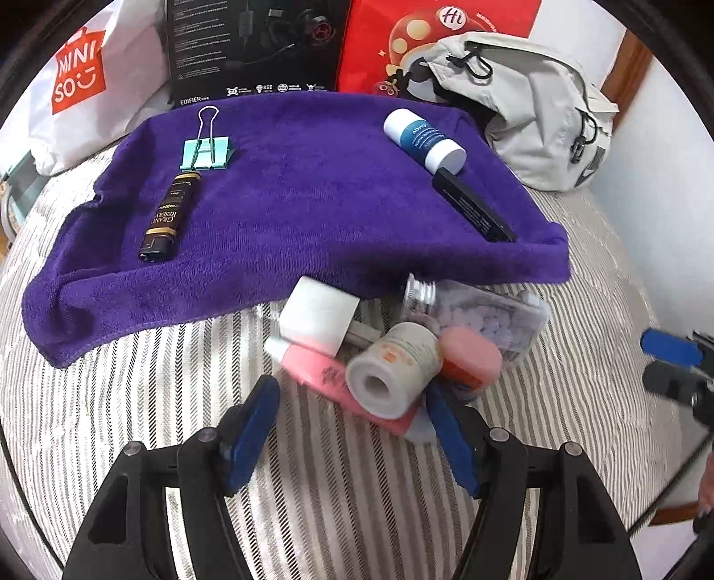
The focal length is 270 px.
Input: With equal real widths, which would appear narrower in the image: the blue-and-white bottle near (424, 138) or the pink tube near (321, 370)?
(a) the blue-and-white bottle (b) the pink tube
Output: a
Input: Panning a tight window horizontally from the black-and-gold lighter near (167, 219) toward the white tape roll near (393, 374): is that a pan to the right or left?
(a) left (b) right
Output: b
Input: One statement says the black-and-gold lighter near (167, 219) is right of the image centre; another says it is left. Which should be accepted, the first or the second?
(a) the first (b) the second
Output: b
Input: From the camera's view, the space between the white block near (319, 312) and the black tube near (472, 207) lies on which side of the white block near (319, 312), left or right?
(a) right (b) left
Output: a
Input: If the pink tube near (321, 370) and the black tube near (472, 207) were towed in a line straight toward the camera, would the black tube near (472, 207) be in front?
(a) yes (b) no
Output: b
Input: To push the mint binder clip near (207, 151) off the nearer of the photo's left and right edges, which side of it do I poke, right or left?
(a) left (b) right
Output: b
